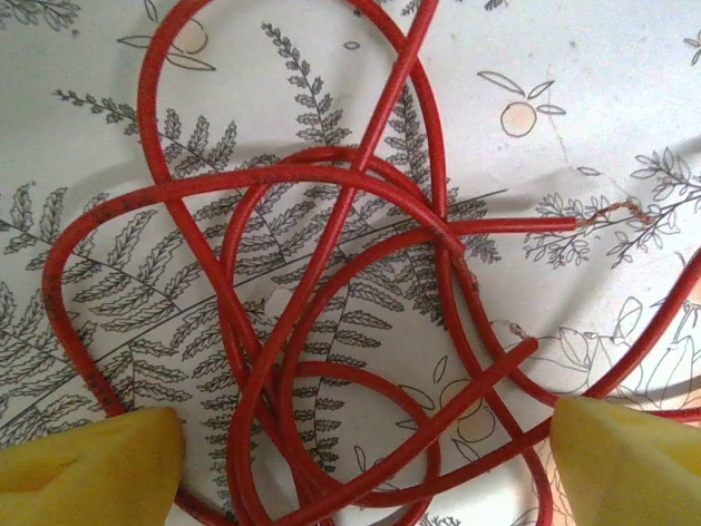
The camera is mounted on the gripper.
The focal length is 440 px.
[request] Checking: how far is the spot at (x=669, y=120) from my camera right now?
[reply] Approx. 103 mm.
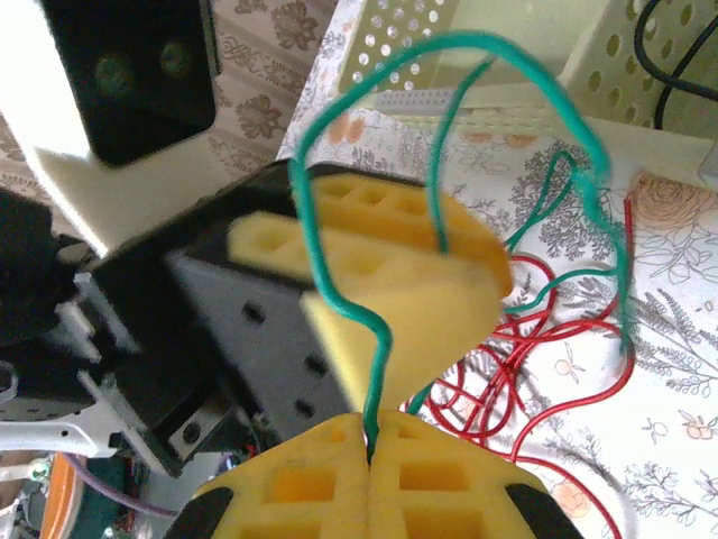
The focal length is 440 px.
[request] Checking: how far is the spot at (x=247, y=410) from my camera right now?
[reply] Approx. 133 mm.
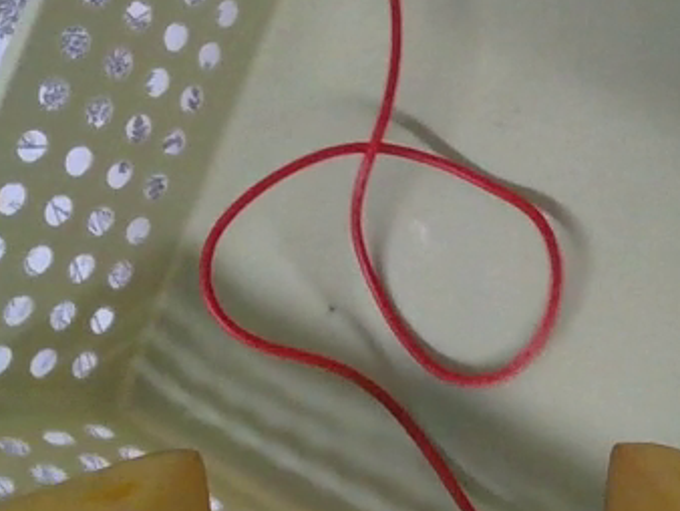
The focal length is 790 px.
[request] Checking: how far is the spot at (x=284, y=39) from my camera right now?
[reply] Approx. 260 mm.
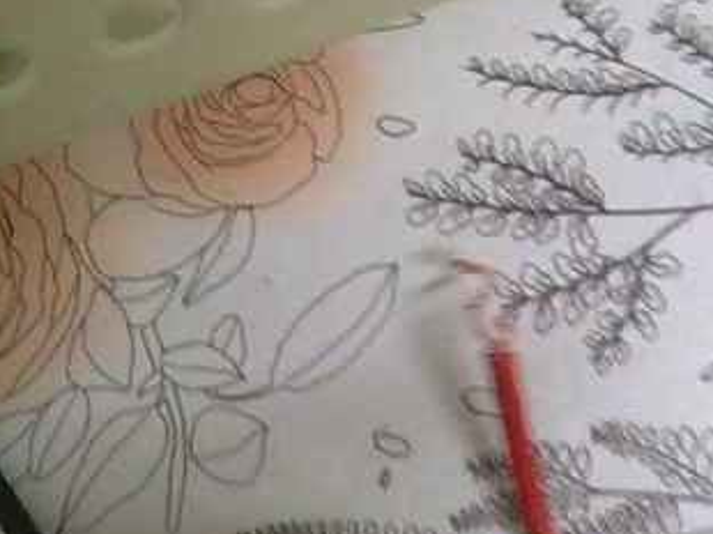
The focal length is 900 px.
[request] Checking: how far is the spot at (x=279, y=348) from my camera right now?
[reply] Approx. 106 mm.
